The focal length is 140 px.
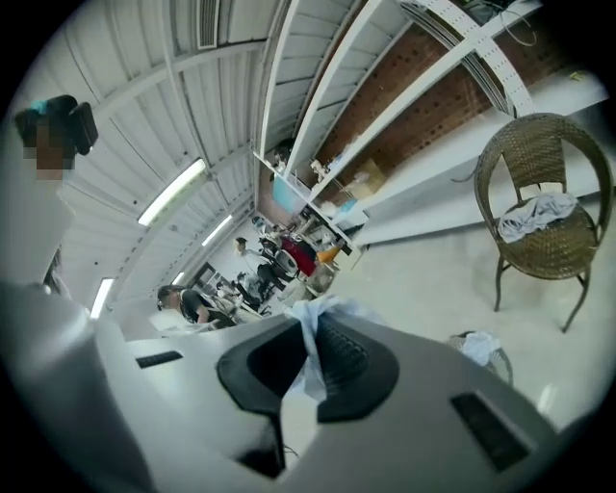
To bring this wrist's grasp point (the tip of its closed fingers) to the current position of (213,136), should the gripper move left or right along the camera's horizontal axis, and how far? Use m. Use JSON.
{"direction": "left", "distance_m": 1.580}

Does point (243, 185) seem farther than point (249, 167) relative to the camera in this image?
Yes

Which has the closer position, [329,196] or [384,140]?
[384,140]

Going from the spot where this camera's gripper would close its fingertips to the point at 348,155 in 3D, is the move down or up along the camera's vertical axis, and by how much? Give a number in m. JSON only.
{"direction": "up", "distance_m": 0.710}

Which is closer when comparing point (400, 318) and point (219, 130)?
point (400, 318)

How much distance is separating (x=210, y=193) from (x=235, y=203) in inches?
55.79

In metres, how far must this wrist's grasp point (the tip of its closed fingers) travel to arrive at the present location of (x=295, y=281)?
1.847

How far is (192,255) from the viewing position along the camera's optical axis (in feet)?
13.114

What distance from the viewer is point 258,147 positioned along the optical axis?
2442 mm

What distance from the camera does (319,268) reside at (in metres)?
2.145

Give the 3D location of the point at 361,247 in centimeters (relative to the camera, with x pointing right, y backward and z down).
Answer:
(71.8, -202.7, 5.7)

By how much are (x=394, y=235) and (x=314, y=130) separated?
1.286 meters

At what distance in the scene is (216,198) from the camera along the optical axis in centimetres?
333.3

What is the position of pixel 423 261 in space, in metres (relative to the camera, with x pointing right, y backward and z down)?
(0.918, -1.021, 0.144)

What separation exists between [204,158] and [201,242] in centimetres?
279.1

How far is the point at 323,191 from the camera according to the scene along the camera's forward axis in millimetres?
2469

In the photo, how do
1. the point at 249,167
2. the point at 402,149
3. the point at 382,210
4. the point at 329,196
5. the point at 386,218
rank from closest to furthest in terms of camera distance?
the point at 402,149
the point at 386,218
the point at 382,210
the point at 329,196
the point at 249,167

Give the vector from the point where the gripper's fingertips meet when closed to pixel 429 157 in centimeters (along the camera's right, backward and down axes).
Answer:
(87.1, -68.5, -68.7)

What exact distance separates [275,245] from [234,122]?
225.5 centimetres

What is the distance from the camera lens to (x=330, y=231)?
2868 millimetres

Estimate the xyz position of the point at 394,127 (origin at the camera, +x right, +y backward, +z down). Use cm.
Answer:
(78.5, -104.9, -110.9)

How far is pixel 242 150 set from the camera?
2.541m

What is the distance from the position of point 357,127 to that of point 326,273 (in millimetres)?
1875

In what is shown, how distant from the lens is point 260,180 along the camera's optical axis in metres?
3.769

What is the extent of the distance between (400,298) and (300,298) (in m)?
1.137

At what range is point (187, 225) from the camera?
295.6cm

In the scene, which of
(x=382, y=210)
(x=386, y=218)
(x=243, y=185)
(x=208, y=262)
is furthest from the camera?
(x=208, y=262)
